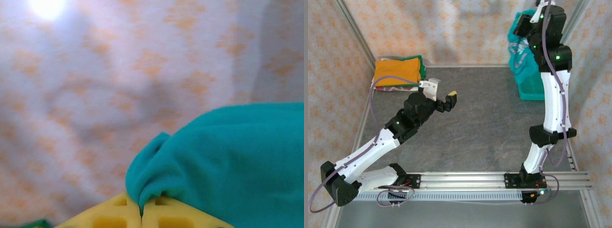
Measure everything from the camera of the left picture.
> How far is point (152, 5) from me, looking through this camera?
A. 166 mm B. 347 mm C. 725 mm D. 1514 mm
B
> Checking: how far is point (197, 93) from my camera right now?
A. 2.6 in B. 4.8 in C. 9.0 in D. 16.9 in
D
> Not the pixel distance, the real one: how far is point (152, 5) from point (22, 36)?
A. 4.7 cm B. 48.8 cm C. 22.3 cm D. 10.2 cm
C
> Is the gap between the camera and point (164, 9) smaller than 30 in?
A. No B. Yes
B
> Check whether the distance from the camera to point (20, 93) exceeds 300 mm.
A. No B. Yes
B
